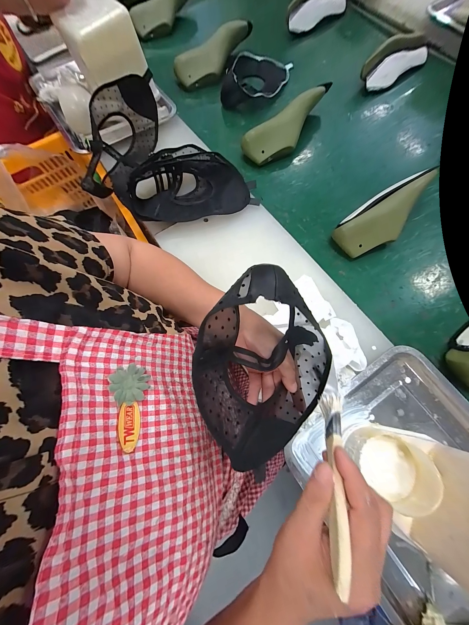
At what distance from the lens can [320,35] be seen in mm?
817

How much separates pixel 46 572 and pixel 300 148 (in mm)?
854

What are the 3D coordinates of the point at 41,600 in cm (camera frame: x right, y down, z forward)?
(-10.5, 15.6, 12.0)

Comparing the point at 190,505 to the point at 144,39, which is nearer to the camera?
the point at 190,505

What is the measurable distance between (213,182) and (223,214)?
11.2 cm

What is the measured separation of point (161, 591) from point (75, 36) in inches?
36.65

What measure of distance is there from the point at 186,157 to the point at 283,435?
0.581 meters

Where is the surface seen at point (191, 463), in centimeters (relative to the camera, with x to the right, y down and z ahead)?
(-4.2, 14.8, 21.8)

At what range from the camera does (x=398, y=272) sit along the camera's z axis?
0.504 meters

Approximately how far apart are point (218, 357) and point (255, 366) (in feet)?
0.186

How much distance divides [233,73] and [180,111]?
0.223 meters

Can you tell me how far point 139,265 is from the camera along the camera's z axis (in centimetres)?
31.7

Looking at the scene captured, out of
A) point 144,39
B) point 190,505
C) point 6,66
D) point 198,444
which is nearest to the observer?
point 190,505

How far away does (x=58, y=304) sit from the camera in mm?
197

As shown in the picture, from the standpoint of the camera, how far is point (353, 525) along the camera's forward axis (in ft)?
0.537

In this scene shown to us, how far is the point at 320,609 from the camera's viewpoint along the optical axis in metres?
0.157

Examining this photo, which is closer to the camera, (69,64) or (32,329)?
(32,329)

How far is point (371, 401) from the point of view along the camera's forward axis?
1.234ft

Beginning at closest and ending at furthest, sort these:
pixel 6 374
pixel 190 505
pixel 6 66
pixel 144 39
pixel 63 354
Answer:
pixel 6 374
pixel 63 354
pixel 190 505
pixel 6 66
pixel 144 39

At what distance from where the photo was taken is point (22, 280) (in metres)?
0.176

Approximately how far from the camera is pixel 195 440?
23.4 cm

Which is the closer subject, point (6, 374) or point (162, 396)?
point (6, 374)

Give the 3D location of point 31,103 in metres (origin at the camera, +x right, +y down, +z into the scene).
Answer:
(-0.702, -0.725, 0.769)
